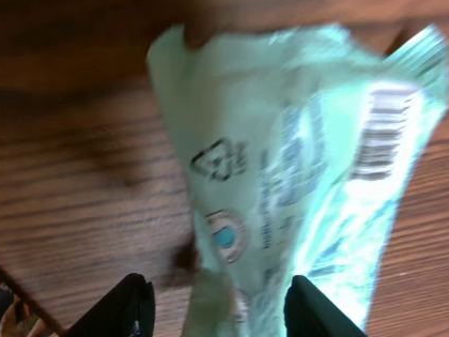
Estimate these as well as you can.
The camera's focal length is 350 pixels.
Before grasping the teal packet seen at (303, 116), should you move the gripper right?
Yes.
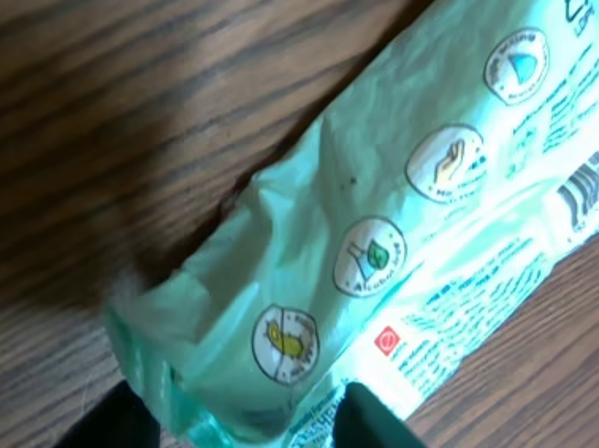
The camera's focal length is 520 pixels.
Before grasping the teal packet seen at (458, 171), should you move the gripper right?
Yes.
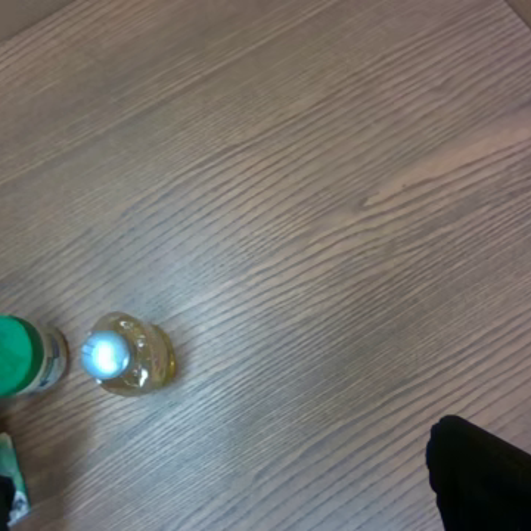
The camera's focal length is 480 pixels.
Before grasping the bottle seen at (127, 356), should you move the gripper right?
No.
